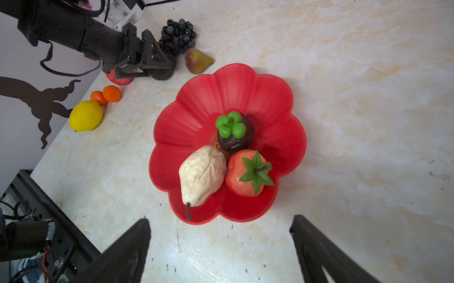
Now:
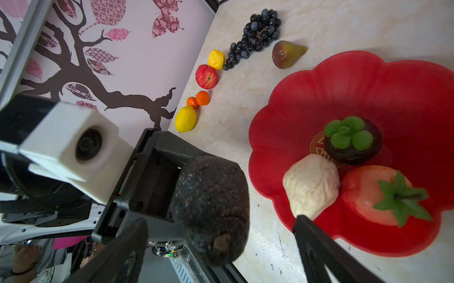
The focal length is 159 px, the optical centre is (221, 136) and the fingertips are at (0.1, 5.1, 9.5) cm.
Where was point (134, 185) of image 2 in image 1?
out of view
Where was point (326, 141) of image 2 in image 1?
[217, 133]
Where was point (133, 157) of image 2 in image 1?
out of view
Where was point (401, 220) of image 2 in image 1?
[256, 189]
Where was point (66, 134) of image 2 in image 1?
out of view
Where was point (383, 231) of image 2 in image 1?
[248, 201]
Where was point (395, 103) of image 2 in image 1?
[263, 106]
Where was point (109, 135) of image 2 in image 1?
out of view
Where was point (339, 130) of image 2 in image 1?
[225, 122]
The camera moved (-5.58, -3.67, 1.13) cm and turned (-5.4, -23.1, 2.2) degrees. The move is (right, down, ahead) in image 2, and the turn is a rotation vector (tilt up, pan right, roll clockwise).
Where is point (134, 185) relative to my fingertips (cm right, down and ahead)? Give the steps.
Same point in image 1: out of view, so can't triangulate
Depth ≈ 13.5 cm
Right of the camera ≈ -7.4 cm
Down from the camera ≈ 3.9 cm
Offset = (right, down, depth) - fingertips = (-7.4, 3.9, 13.5) - (0.1, 5.1, 9.5) = (-7.5, -1.2, 4.0) cm
Between the fingers? no
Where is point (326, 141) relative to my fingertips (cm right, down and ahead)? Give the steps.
Same point in image 1: (217, 133)
Lens distortion: small
Without the rotation = (217, 133) rotated by (5.4, 23.1, -2.2) degrees = (284, 116)
Parallax in x = 284 - 326 = -42 px
Pixels from centre = 284 - 221 = 63 px
Depth = (focal length × move right - pixels from centre × move ahead) / parallax = (159 × (-5.58) - 63 × 1.13) / (-42) = (-887.22 - 71.19) / (-42) = -958.41 / (-42) = 22.8 cm
Right of the camera = (x - centre x) × depth / focal length = (326 - 221) × 22.8 / 159 = 15.1 cm
Down from the camera = (y - centre y) × depth / focal length = (141 - 136) × 22.8 / 159 = 0.7 cm
Offset = (right, down, depth) - fingertips = (15.1, 0.7, 22.8) - (0.1, 5.1, 9.5) = (15.0, -4.4, 13.3) cm
Between the fingers? no
